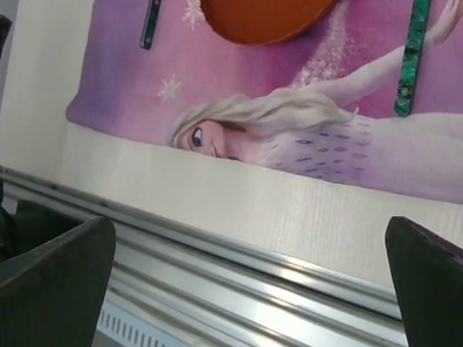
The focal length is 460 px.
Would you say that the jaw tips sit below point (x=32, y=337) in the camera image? No.
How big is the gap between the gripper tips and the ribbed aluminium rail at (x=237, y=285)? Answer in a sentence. Distance from the claw tips to the ribbed aluminium rail at (x=237, y=285) is estimated at 12.4 in.
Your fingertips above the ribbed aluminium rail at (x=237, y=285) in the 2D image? Yes.
